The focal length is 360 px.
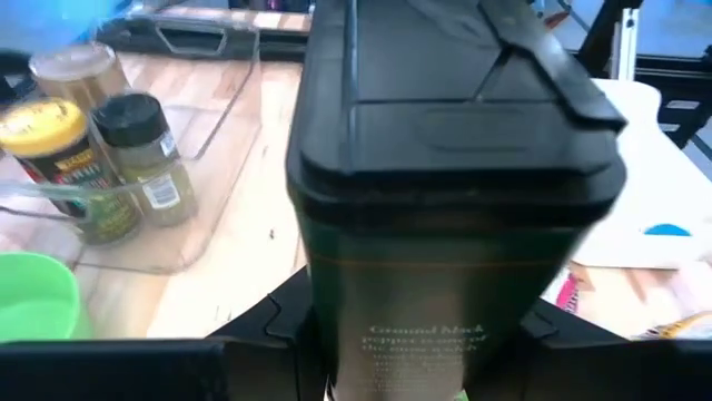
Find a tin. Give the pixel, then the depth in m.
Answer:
[451,212], 0.038 m

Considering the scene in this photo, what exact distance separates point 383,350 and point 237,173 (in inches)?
13.41

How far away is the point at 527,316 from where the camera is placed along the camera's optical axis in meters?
0.065

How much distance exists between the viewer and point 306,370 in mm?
65

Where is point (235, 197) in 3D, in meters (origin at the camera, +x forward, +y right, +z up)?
(0.350, -0.119, 0.006)

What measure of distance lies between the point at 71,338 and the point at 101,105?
156 millimetres

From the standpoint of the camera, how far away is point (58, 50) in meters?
0.291

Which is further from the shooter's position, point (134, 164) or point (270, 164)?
point (270, 164)

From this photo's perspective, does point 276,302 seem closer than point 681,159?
Yes

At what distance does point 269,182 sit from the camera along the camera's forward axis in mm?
367

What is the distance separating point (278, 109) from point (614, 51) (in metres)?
0.467

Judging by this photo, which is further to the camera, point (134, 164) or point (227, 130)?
point (227, 130)

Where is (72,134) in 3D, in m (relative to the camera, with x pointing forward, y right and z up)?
(0.236, -0.189, 0.046)

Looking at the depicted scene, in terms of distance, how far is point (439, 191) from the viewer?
0.123ft

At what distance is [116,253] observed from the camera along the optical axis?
0.975 ft

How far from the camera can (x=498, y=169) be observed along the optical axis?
0.037 m

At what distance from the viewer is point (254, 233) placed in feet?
1.056

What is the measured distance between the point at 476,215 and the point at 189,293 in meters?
0.288
